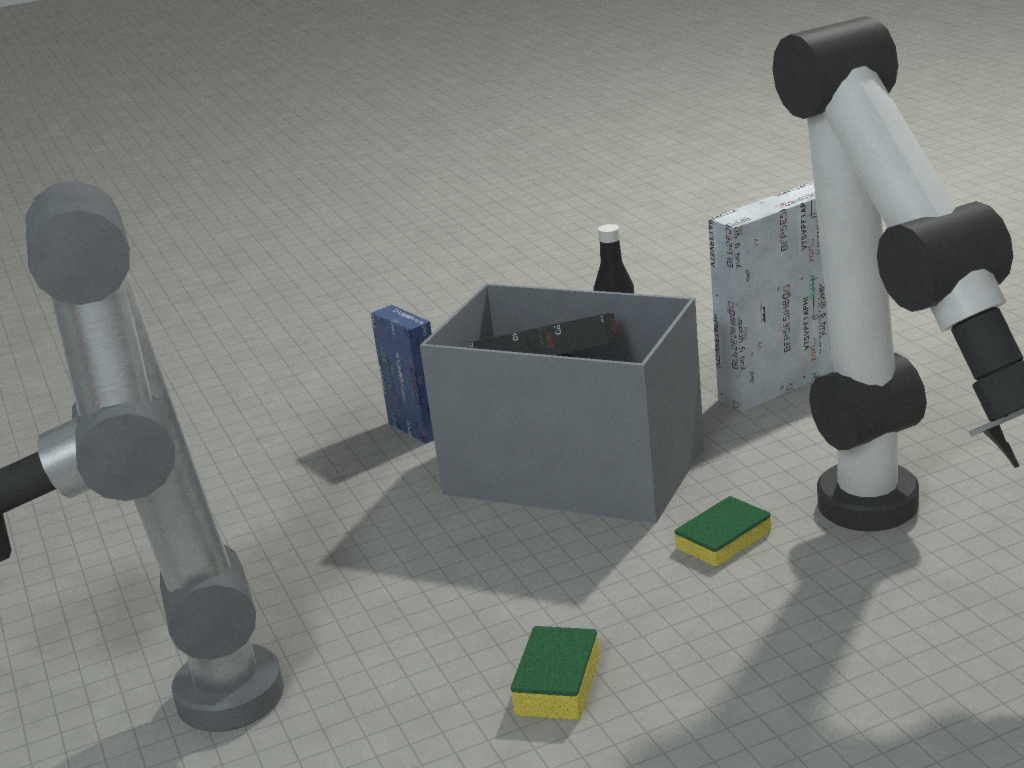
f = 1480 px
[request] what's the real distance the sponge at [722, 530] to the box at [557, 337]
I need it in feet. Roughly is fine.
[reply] A straight line from the sponge at [722, 530] to the box at [557, 337] would be 1 foot long.
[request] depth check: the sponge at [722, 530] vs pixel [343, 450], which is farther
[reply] Out of the sponge at [722, 530] and pixel [343, 450], the one further from the camera is pixel [343, 450].
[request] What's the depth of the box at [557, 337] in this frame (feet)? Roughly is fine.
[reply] The box at [557, 337] is at a depth of 6 feet.
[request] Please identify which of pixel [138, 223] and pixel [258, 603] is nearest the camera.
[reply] Looking at pixel [138, 223] and pixel [258, 603], the camera sits closer to pixel [258, 603].
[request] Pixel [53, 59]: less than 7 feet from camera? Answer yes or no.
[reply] No.
